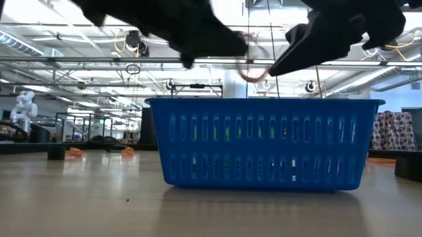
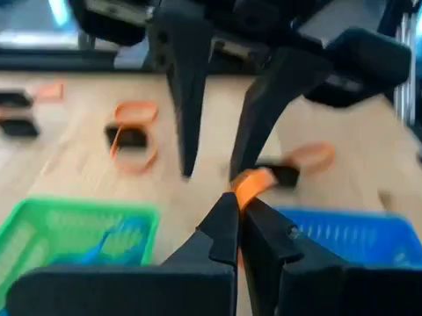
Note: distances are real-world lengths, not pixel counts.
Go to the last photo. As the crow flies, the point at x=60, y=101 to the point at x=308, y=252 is 45.4 centimetres.
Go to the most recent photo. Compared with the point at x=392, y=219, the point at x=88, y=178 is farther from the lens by 10.2 centimetres.
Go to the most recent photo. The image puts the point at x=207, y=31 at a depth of 13.3 centimetres.
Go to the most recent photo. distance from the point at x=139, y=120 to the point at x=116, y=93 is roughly 8.8 centimetres
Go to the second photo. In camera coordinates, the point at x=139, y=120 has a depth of 39.3 centimetres.
